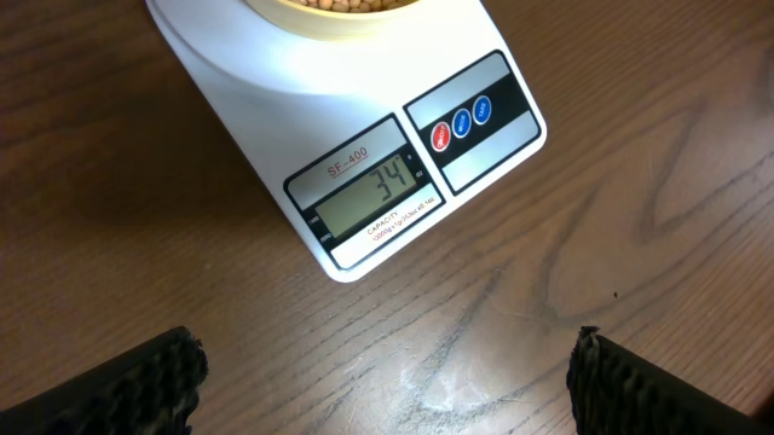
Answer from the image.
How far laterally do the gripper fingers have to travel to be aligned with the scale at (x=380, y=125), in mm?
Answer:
5 to the left
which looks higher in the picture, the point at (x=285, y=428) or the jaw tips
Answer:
the jaw tips
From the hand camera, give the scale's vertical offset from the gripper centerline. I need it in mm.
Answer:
27 up
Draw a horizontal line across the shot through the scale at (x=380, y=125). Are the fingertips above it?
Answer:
no
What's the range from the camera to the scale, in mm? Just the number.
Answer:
196
